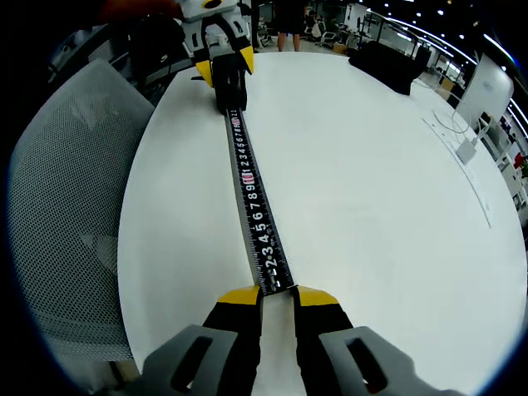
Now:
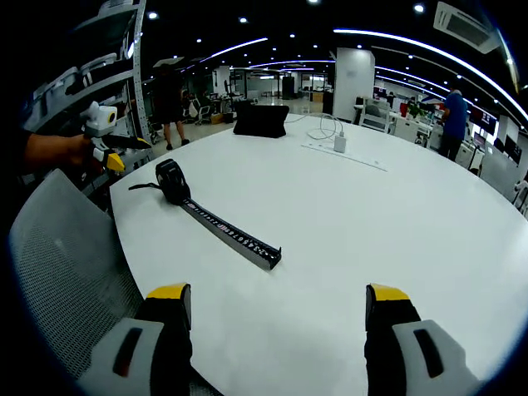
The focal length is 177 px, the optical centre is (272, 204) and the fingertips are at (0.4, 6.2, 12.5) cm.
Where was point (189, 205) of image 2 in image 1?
[234, 120]
